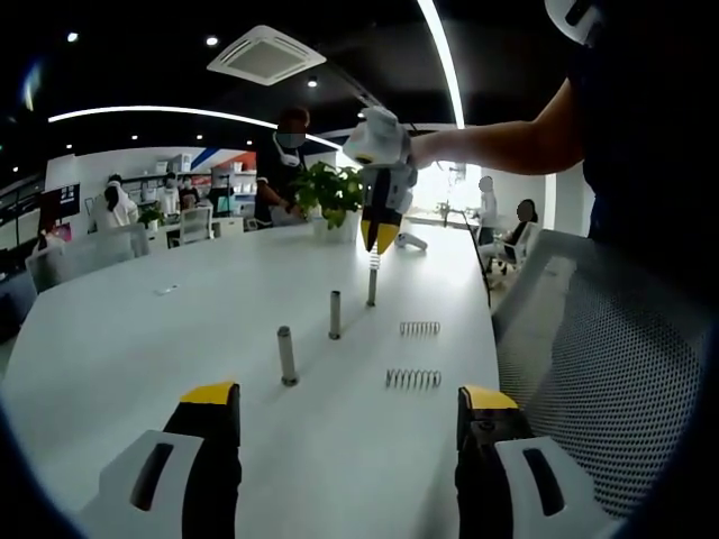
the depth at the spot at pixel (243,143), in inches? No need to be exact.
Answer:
163 in
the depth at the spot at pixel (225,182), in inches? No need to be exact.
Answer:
133 in
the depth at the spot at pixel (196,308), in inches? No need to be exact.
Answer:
13 in
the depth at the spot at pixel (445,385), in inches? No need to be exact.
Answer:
8 in
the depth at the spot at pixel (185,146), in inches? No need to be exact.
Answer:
132 in
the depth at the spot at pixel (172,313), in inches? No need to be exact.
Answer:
12 in
